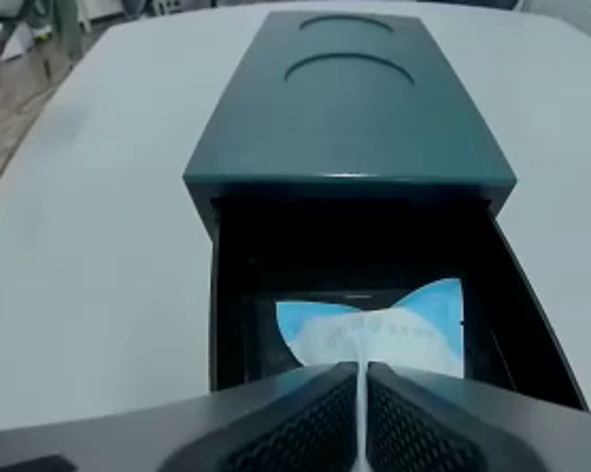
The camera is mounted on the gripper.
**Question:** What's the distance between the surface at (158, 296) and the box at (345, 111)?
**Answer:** roughly 14.0 centimetres

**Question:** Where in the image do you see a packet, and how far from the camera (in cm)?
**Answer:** (368, 343), 12.7 centimetres

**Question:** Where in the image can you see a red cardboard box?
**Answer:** I don't see a red cardboard box.

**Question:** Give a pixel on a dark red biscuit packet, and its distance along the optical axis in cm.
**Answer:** This image doesn't seem to have a dark red biscuit packet in it.

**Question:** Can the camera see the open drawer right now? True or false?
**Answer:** true

